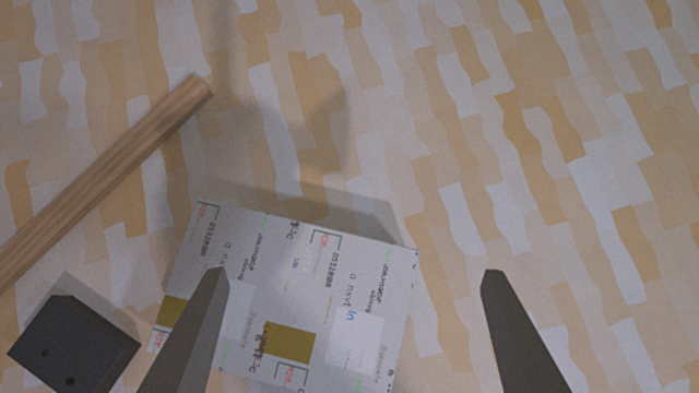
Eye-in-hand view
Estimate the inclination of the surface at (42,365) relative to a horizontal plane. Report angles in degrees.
approximately 0 deg
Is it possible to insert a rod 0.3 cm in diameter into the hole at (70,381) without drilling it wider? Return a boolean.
true
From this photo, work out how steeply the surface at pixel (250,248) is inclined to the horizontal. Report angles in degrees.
approximately 0 deg
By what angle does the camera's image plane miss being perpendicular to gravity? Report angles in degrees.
approximately 14 deg
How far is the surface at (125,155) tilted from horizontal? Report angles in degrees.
approximately 0 deg
